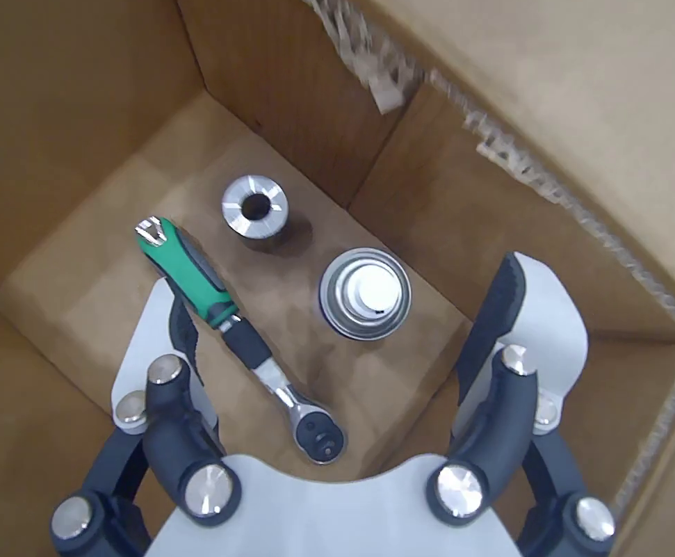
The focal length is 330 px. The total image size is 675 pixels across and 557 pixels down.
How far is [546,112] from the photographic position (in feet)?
0.338

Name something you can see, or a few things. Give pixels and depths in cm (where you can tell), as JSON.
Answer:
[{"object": "upright spray can", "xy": [366, 294]}, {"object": "green-handled ratchet wrench", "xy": [192, 277], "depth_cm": 21.9}, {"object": "steel socket", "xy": [256, 213], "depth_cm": 21.5}]

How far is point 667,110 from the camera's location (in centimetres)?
9.7

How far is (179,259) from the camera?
0.715 ft

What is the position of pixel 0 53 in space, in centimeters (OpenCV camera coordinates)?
(-14.2, -9.3, 12.6)

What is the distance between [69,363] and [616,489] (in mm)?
297

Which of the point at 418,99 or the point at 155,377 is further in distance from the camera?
the point at 418,99

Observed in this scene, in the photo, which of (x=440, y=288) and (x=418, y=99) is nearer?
(x=418, y=99)

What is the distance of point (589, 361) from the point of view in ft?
0.515

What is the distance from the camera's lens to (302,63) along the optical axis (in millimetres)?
144

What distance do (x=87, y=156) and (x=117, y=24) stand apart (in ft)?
0.281

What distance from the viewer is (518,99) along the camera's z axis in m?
0.103

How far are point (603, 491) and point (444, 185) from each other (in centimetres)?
12.9

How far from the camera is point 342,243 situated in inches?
10.00

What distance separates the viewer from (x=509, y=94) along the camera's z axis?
103mm

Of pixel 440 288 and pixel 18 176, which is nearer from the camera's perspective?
pixel 18 176

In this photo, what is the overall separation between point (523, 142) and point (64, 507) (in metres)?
0.152

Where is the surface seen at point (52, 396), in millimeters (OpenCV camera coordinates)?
(-170, 71, 207)
